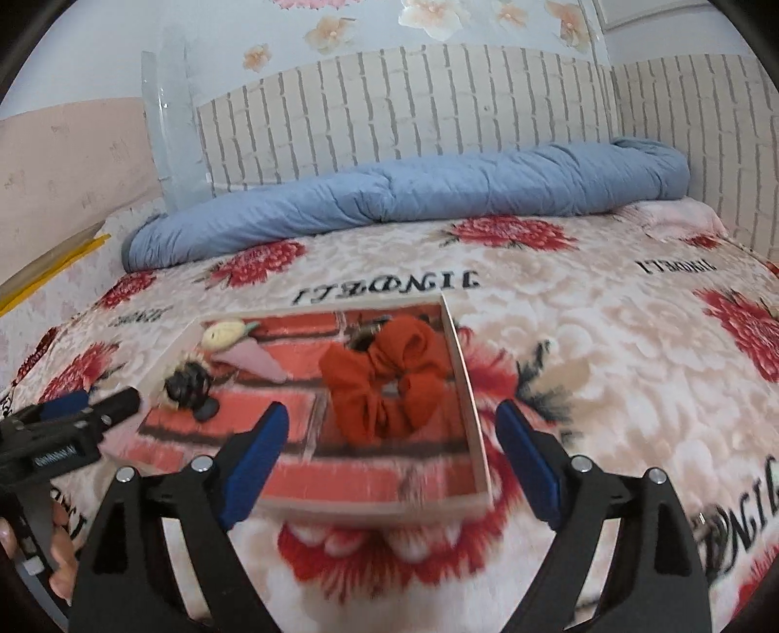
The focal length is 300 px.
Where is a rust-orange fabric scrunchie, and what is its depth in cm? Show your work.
Pixel: (389, 380)
Edge pixels: (375, 332), (407, 437)
Size in the image = √((407 - 375)² + (437 - 332)²) = 110 px
Real size ≈ 8.0 cm
Distance from the camera = focal length · real size / size in the image = 300 · 8.0 / 110 = 21.8 cm
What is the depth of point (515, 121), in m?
0.899
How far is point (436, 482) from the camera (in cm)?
17.4
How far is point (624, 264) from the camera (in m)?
0.395
